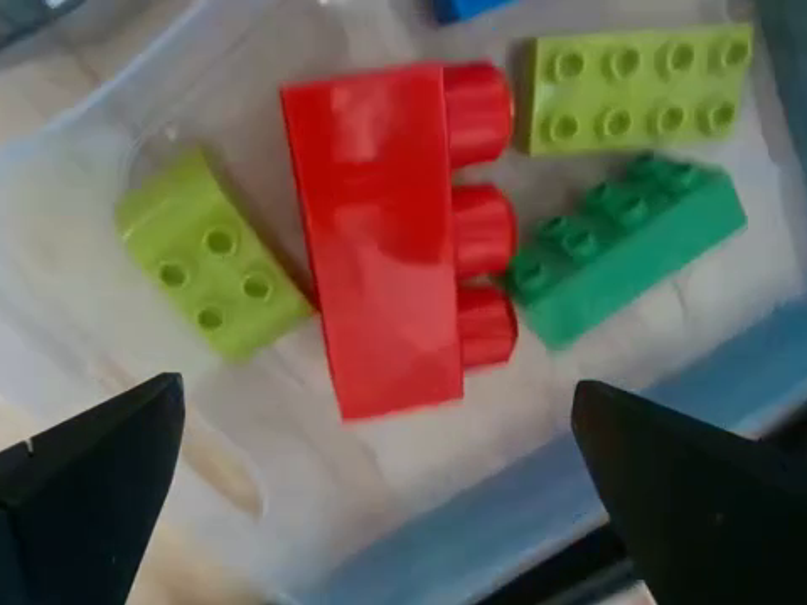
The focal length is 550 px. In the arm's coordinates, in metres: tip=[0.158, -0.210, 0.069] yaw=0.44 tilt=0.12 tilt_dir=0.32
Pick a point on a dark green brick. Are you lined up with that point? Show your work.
Dark green brick: at (627, 245)
Where the gripper would land: (351, 319)
Error right in the picture: about 0.078 m
Error up in the picture: about 0.018 m
Picture right, in the arm's axes = (cos(yaw), sin(yaw)) = (cos(0.44), sin(0.44)) = (0.905, 0.426)
Picture up, in the arm's axes = (-sin(yaw), cos(yaw)) = (-0.426, 0.905)
Move = error right * picture right + error up * picture up = 0.078 * (0.905, 0.426) + 0.018 * (-0.426, 0.905) = (0.063, 0.050) m
New position = tip + move = (0.158, -0.210) + (0.063, 0.050) = (0.221, -0.160) m
Length of the move = sqrt(0.063^2 + 0.050^2) = 0.080 m
Lined up (within 0.02 m)? 0.080 >= 0.02, so no
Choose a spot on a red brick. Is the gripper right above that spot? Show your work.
Red brick: at (379, 253)
Where the gripper would land: (351, 319)
Error right in the picture: about 0.008 m
Error up in the picture: about 0.019 m
Picture right, in the arm's axes = (cos(yaw), sin(yaw)) = (cos(0.44), sin(0.44)) = (0.905, 0.426)
Picture up, in the arm's axes = (-sin(yaw), cos(yaw)) = (-0.426, 0.905)
Move = error right * picture right + error up * picture up = 0.008 * (0.905, 0.426) + 0.019 * (-0.426, 0.905) = (-0.001, 0.021) m
New position = tip + move = (0.158, -0.210) + (-0.001, 0.021) = (0.157, -0.189) m
Length of the move = sqrt((-0.001)^2 + 0.021^2) = 0.021 m
Lined up (within 0.02 m)? 0.021 >= 0.02, so no
